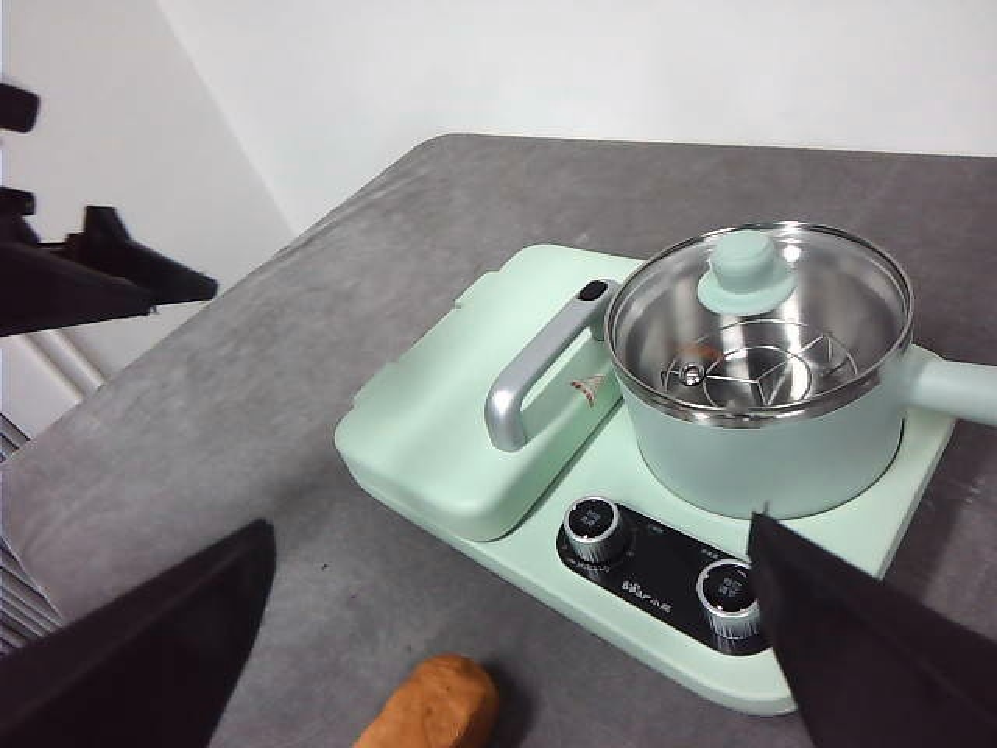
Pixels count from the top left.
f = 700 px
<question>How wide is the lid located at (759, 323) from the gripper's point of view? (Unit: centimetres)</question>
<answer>10.2 centimetres</answer>
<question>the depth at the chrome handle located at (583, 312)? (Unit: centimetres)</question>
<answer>45.6 centimetres</answer>
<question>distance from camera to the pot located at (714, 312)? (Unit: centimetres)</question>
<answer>40.1 centimetres</answer>
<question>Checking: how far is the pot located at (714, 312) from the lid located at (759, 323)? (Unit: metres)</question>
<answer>0.030 metres</answer>
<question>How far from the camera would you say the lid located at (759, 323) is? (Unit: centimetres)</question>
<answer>37.9 centimetres</answer>
